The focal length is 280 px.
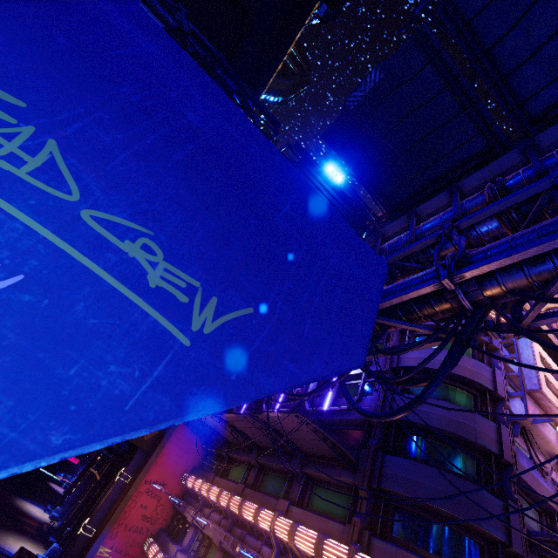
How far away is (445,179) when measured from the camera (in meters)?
9.37

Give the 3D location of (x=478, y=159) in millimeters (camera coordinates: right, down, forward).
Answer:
(6164, -3709, 8633)

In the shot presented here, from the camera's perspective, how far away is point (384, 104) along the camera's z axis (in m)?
8.98

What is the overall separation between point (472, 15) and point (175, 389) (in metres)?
10.6

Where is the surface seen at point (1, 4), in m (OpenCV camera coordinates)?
(-3.37, -3.33, 3.39)

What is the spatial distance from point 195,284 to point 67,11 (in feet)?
14.1

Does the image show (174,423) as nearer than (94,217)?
Yes

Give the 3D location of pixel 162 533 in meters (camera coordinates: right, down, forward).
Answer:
(-9.29, 20.28, 22.27)

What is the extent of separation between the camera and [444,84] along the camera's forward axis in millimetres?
8102

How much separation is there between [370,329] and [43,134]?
538cm

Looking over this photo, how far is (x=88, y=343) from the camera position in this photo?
2.63 metres

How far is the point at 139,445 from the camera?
2569 cm

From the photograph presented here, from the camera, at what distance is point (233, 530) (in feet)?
55.8

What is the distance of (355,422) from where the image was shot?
51.3 ft

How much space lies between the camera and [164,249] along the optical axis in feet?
11.2

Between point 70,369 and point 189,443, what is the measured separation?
1140 inches

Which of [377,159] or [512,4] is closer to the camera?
[512,4]

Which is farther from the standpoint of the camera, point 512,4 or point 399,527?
point 399,527

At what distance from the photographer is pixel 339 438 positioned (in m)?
16.3

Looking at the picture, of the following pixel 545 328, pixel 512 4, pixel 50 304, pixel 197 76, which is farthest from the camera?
pixel 545 328

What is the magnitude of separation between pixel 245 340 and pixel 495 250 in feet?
20.5

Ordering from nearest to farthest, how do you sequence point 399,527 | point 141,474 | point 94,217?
point 94,217, point 399,527, point 141,474

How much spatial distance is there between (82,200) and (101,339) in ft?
5.16
